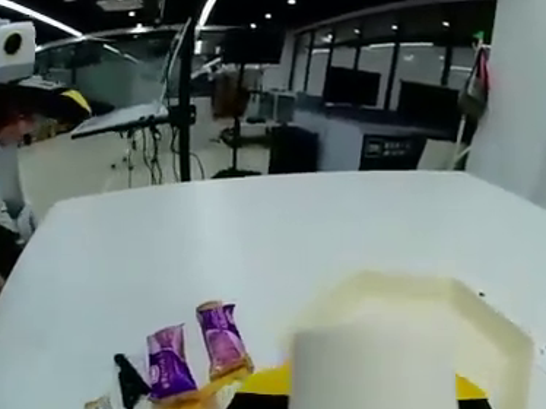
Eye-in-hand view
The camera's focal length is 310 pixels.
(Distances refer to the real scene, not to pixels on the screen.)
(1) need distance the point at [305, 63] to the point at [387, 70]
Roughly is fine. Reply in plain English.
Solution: Straight-line distance, the point at [305, 63] to the point at [387, 70]: 186 cm.
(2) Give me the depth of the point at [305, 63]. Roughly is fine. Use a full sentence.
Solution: Relative to the camera, the point at [305, 63] sits at a depth of 534 cm.
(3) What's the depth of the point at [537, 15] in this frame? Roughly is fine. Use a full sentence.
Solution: The estimated depth of the point at [537, 15] from the camera is 137 cm.
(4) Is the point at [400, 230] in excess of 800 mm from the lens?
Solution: No.
